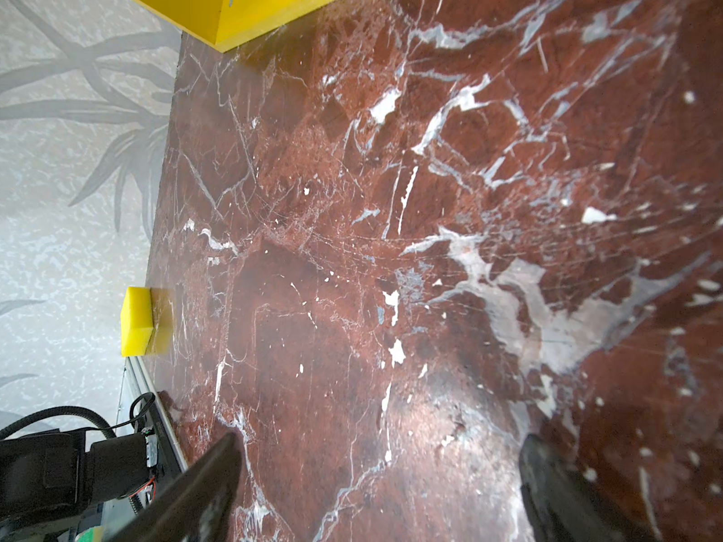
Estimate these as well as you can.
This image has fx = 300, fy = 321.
**Question:** What's the 3D distance the spot at pixel (622, 335) to the marble floor at (423, 188)? A rough figure will do.
**Answer:** 4 inches

**Question:** Taking depth into account, what's the distance between the spot at pixel (180, 316) and the spot at pixel (598, 289)? A rough figure will do.
**Answer:** 17 inches

**Question:** Camera-to-marble floor at (423, 188) range? A rough figure will do.
**Answer:** 6 inches

**Question:** How much larger is the depth of the spot at pixel (481, 464) than that of the spot at pixel (622, 335)? A rough figure will do.
**Answer:** 1 inch

**Question:** Of the spot at pixel (180, 316) and the spot at pixel (598, 289), which lies nearer to the camera?
**Answer:** the spot at pixel (598, 289)

